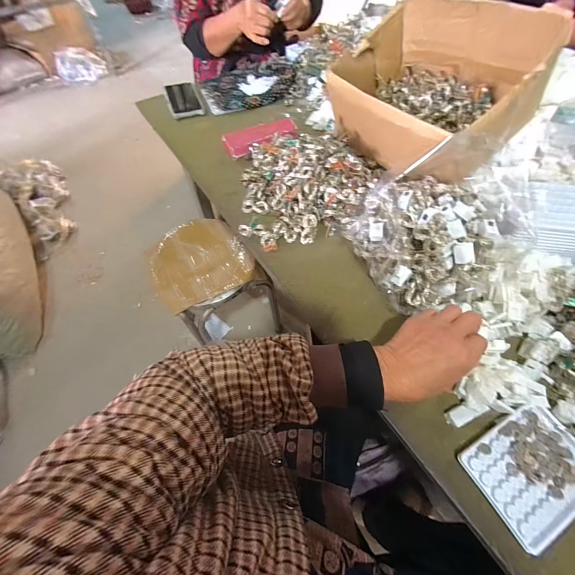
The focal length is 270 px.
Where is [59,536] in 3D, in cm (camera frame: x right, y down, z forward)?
(-10.6, 11.6, 12.6)

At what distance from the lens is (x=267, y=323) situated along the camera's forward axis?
119.0 cm

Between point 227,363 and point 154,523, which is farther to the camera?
point 227,363

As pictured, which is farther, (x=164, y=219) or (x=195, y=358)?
(x=164, y=219)

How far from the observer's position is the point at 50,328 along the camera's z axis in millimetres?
1142

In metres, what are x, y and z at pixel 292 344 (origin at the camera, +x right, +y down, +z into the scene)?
(0.006, 0.063, 0.300)

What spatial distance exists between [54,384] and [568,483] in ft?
4.97

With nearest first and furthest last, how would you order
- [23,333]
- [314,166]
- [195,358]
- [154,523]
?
[154,523]
[195,358]
[314,166]
[23,333]

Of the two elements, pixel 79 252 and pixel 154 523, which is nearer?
pixel 154 523

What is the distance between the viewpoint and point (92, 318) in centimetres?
123.8

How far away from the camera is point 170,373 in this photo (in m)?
0.26

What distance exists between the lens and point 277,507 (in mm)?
280

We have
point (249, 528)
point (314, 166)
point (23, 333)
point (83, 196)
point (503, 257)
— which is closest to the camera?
point (249, 528)

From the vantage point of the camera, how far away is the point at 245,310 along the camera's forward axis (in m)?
1.18

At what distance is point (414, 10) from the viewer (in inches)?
18.62

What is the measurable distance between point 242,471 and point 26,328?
120.1cm

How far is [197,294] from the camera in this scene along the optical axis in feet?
2.29

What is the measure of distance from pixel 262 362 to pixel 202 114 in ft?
2.22

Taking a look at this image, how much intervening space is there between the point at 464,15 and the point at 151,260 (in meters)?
0.81

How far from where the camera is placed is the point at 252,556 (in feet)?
0.64

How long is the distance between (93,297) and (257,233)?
3.747 ft

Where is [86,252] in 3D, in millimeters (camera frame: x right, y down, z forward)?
(-944, -166, 1279)

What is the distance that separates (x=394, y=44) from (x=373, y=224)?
1.271 ft
